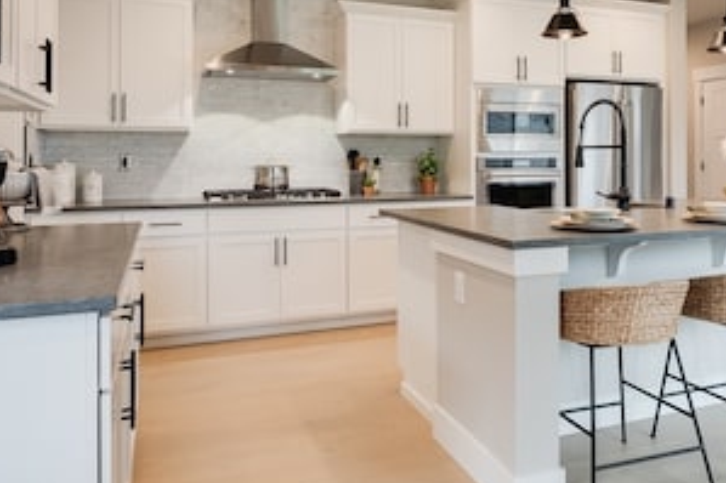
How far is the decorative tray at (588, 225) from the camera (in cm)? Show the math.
Endpoints: (551, 225), (634, 225)
Actual size ≈ 30.4 cm
Size in pixels = 634 - 551 = 83 px
Focal length ≈ 660 px
Distance = focal length * actual size / size in pixels = 660 * 30.4 / 83 = 241.7 cm
